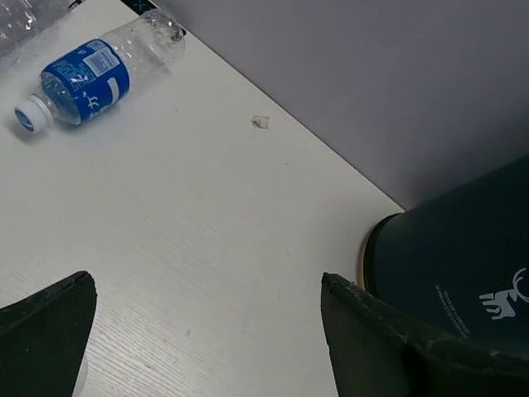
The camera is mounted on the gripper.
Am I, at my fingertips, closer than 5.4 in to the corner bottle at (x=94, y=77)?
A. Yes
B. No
B. No
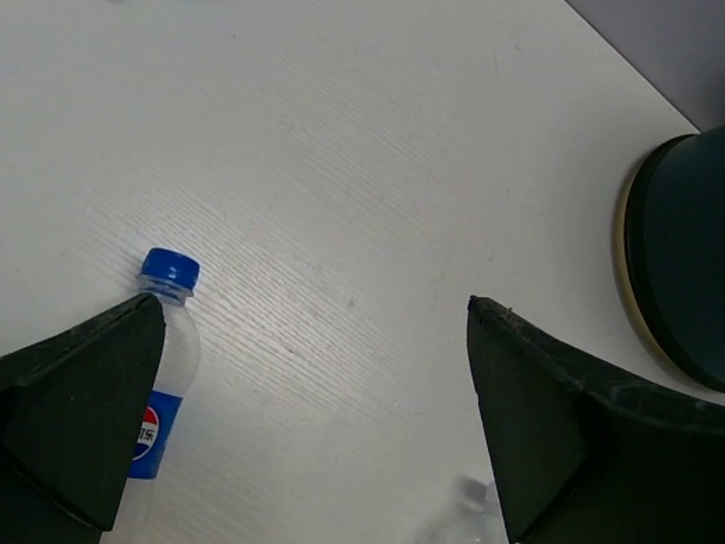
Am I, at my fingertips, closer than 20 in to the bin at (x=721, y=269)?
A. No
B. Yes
B. Yes
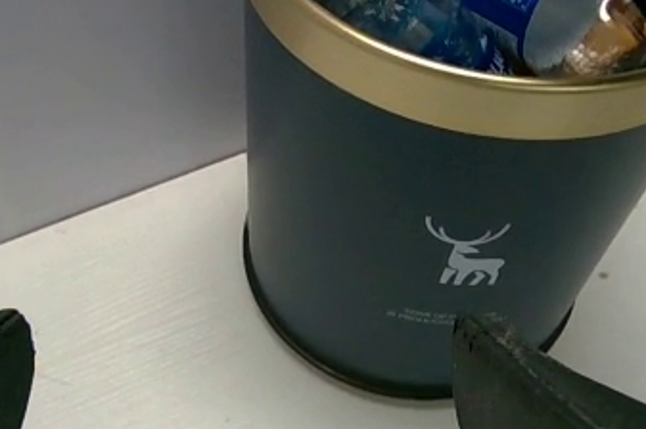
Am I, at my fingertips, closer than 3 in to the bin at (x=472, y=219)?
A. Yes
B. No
B. No
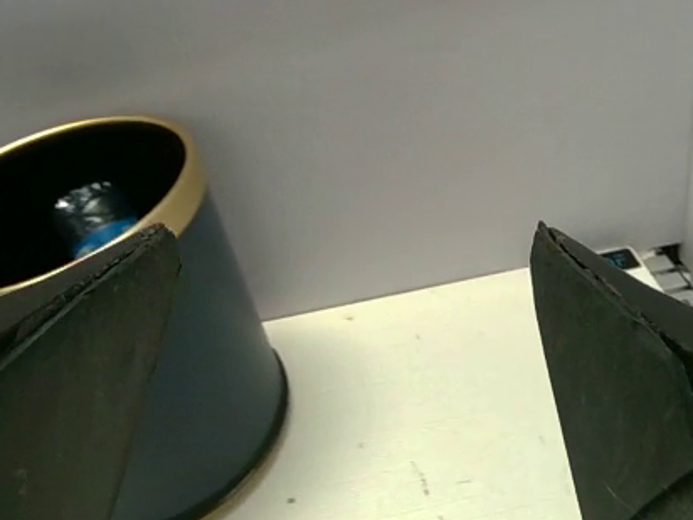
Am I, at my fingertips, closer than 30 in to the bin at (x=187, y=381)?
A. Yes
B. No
A. Yes
